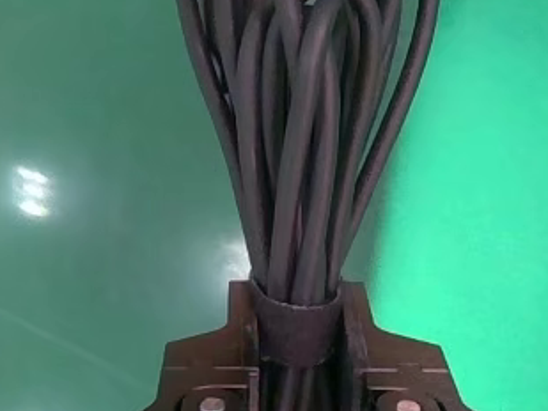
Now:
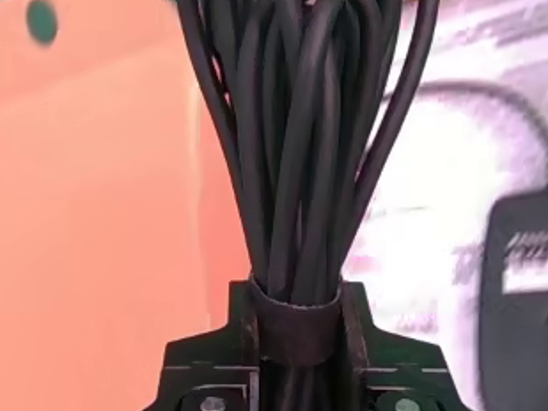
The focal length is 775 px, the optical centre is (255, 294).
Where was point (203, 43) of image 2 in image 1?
on the gripper
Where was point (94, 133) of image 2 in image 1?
out of view
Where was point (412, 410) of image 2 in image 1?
on the gripper
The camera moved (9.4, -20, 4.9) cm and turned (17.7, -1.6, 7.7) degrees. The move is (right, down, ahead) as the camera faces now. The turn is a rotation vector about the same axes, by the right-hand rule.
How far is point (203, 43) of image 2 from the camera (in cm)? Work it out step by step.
Match in image 1: it moves with the camera, so can't triangulate
Estimated depth ≈ 14.5 cm
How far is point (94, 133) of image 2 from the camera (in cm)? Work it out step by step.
Match in image 1: out of view, so can't triangulate
Estimated depth ≈ 40.0 cm
